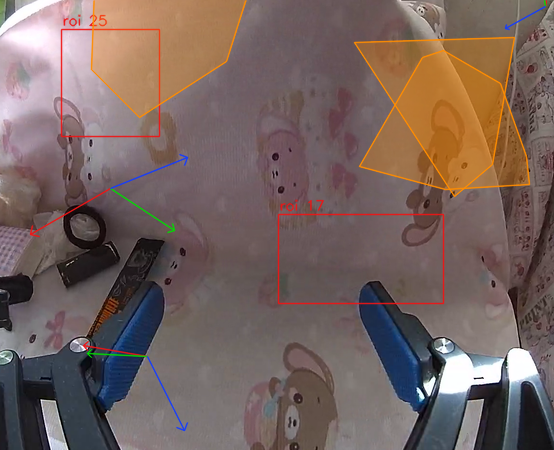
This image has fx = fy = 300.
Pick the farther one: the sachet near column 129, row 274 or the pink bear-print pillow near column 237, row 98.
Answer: sachet
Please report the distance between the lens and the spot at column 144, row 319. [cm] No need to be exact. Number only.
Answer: 9
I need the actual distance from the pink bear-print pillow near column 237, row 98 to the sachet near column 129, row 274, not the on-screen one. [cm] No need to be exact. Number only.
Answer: 14
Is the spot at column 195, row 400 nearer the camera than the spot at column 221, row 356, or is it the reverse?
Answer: spot at column 195, row 400
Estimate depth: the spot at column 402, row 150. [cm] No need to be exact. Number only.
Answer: 16
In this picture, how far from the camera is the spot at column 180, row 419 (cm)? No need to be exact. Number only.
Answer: 13
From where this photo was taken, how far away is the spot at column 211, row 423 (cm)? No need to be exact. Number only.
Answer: 13
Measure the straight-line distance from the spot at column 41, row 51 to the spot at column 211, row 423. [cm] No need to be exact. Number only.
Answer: 27
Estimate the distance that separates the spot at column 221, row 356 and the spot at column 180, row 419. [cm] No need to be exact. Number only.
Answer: 5
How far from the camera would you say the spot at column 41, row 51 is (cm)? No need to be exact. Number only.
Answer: 13
